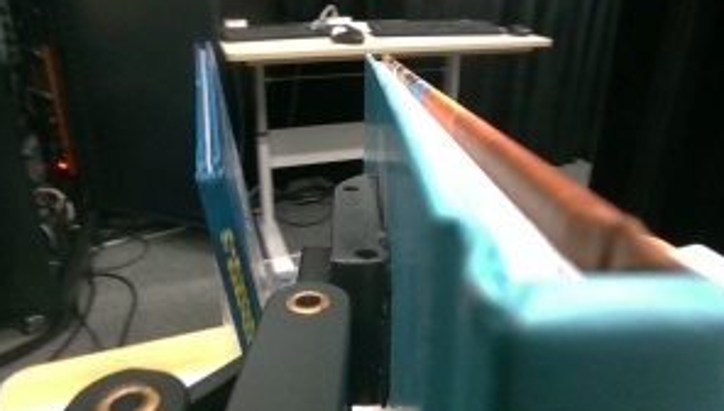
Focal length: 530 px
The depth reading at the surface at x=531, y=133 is 263 cm.
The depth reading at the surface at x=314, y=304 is 8 cm.
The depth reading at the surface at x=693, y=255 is 68 cm.
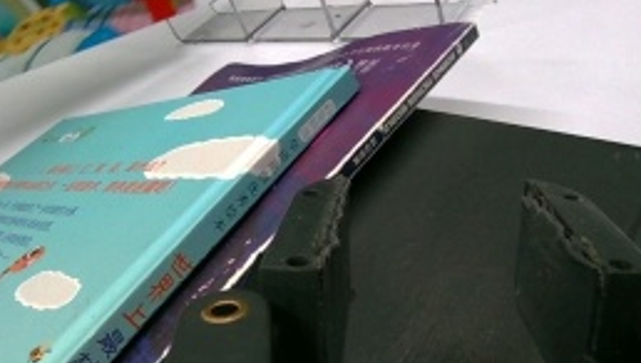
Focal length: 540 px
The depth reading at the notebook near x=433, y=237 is 15 cm.
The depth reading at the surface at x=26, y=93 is 48 cm.
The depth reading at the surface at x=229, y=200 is 16 cm.
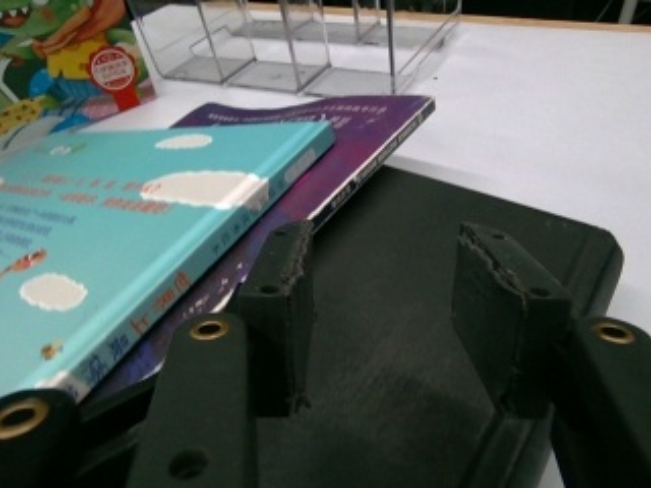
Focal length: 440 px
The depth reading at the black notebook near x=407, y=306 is 14 cm.
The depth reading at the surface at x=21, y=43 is 32 cm.
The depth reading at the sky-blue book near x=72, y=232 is 18 cm.
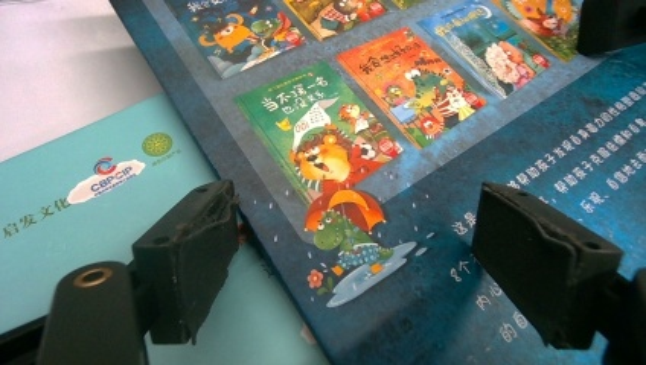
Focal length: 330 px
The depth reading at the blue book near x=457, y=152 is 11 cm.
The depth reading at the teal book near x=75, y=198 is 10 cm.
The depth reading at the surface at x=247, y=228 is 9 cm.
